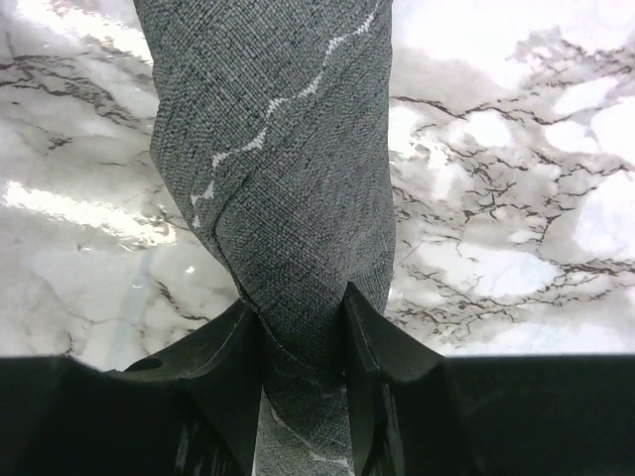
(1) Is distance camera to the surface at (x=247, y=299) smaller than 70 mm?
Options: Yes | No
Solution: No
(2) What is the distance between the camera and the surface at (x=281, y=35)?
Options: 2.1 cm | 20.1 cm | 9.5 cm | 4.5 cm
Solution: 9.5 cm
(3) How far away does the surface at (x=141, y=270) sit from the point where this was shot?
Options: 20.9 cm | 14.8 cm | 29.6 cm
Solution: 14.8 cm
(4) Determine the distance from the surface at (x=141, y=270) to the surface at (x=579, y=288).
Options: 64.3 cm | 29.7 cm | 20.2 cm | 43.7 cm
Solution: 20.2 cm
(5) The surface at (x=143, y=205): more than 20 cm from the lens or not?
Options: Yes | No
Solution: No
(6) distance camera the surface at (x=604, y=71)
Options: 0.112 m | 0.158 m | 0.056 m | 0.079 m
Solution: 0.158 m
